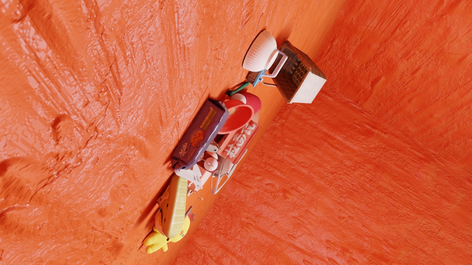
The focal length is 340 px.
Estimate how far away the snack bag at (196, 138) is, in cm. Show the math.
Endpoints: (221, 101), (177, 169)
Actual size: about 20.4 cm
Apparent size = sqrt((221 - 177)^2 + (169 - 101)^2) = 81 px
Depth = focal length * actual size / apparent size = 340 * 20.4 / 81 = 85.6 cm
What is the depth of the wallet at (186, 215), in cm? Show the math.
Endpoints: (192, 206), (168, 240)
Actual size: about 14.0 cm
Apparent size = sqrt((192 - 168)^2 + (240 - 206)^2) = 42 px
Depth = focal length * actual size / apparent size = 340 * 14.0 / 42 = 113.3 cm
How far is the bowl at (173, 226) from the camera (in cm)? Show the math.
Endpoints: (154, 218), (183, 228)
Actual size: about 9.7 cm
Apparent size = sqrt((183 - 154)^2 + (228 - 218)^2) = 31 px
Depth = focal length * actual size / apparent size = 340 * 9.7 / 31 = 106.4 cm
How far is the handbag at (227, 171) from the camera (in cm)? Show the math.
Endpoints: (246, 149), (216, 193)
Actual size: about 21.3 cm
Apparent size = sqrt((246 - 216)^2 + (193 - 149)^2) = 53 px
Depth = focal length * actual size / apparent size = 340 * 21.3 / 53 = 136.6 cm
